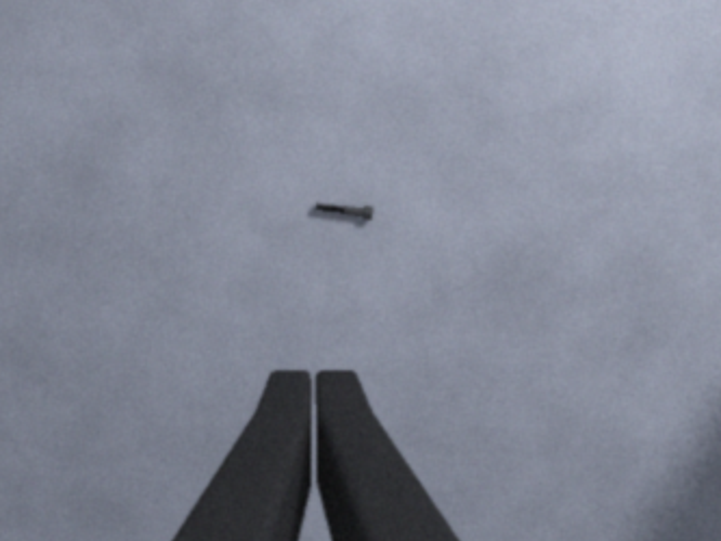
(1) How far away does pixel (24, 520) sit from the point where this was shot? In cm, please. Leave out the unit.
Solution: 36.2
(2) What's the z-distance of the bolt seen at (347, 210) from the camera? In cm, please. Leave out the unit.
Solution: 32.0
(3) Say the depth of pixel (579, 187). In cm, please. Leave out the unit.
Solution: 32.7
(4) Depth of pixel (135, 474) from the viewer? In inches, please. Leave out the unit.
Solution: 14.1
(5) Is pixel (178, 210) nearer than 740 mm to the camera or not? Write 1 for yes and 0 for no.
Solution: 1
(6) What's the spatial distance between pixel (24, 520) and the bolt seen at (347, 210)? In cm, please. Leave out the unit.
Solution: 23.1
